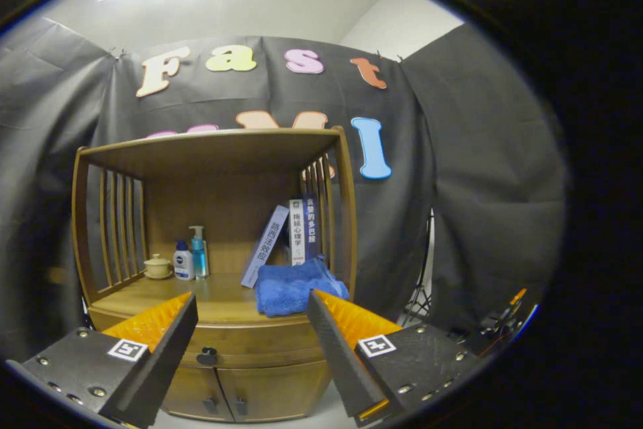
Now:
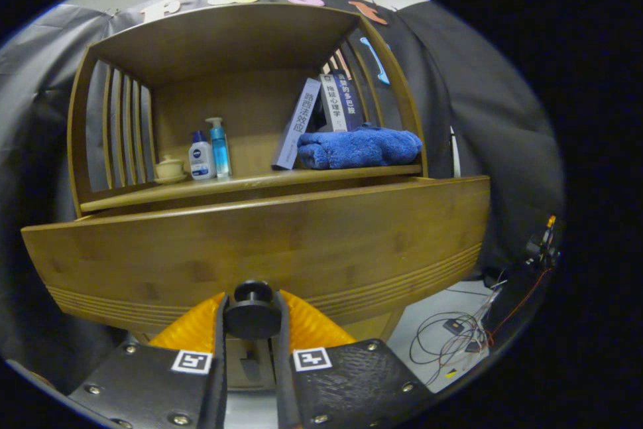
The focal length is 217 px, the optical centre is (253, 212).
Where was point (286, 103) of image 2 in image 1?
[262, 209]
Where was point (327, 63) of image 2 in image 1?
[305, 170]
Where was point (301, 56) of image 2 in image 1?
[282, 164]
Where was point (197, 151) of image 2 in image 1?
[179, 258]
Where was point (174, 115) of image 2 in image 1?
[163, 210]
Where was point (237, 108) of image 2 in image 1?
[218, 211]
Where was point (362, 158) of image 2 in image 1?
[289, 312]
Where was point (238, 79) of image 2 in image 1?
[221, 184]
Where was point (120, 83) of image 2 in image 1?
[114, 186]
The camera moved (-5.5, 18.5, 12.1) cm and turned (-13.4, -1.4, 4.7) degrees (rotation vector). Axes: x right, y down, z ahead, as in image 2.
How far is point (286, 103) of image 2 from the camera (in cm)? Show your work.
Same point in image 1: (262, 209)
Lens distortion: too large to triangulate
Estimated depth ≈ 52.8 cm
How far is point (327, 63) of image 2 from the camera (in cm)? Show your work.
Same point in image 1: (305, 170)
Lens distortion: too large to triangulate
Estimated depth ≈ 44.3 cm
